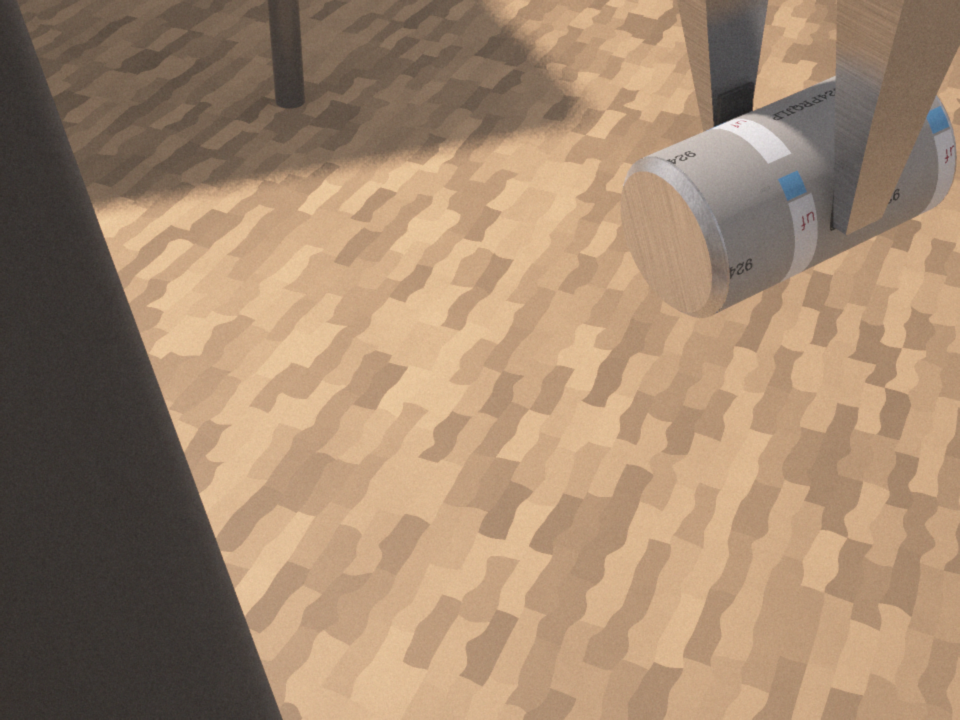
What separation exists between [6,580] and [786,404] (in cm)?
77.8

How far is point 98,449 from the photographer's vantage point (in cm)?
19.0

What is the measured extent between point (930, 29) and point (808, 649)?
16.73 inches

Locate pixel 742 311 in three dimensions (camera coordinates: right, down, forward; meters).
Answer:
(0.199, -0.037, 1.001)

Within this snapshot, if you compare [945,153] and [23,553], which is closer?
[23,553]

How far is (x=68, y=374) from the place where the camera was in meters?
0.18

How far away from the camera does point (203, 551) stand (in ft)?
0.76

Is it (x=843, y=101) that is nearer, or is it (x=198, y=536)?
(x=198, y=536)

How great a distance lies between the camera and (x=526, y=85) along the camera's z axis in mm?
1283

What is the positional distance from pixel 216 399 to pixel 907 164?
53.6 cm

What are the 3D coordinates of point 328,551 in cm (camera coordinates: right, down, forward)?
(-9.1, 11.6, 79.8)

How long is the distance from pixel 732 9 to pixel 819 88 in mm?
48

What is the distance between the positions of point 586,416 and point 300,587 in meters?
0.24

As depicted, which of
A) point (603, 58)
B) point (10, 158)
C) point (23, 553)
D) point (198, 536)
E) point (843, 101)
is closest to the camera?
point (10, 158)

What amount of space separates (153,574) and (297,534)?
1.977 ft

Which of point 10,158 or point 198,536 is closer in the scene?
point 10,158

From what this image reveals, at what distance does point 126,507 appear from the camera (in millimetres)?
201

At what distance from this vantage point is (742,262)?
0.48m

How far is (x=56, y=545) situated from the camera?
0.19 m

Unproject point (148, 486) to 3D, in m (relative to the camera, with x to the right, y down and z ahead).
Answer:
(-0.052, 0.020, 0.207)

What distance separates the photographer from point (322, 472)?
2.795 ft

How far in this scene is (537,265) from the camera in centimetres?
104.2

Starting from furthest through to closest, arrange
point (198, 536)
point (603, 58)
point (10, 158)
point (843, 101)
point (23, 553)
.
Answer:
1. point (603, 58)
2. point (843, 101)
3. point (198, 536)
4. point (23, 553)
5. point (10, 158)
